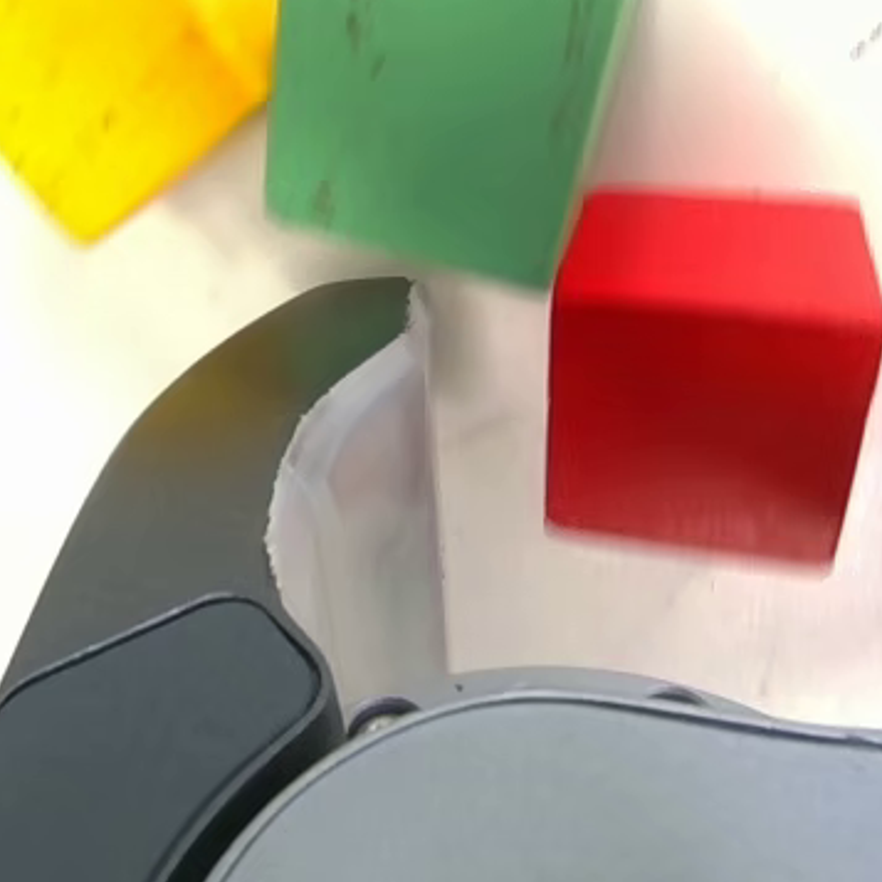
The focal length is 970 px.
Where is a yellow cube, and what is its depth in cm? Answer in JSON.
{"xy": [92, 11], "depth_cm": 12.0}
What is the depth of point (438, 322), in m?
0.176
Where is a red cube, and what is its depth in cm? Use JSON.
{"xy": [710, 369], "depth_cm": 12.1}
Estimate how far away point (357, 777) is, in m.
0.058
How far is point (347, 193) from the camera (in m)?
0.124
